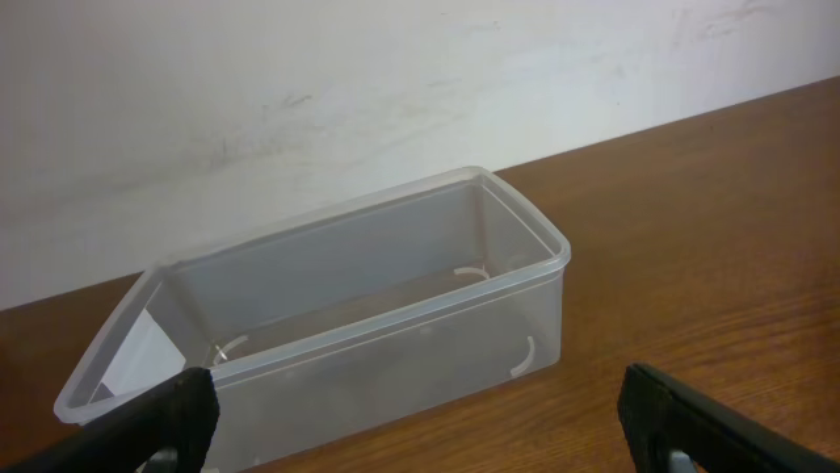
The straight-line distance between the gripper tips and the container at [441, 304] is 6.0 in.
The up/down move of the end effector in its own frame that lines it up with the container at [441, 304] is 2.8 in down.
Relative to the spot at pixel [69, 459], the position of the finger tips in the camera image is higher.
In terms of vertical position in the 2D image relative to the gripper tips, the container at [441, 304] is further up.
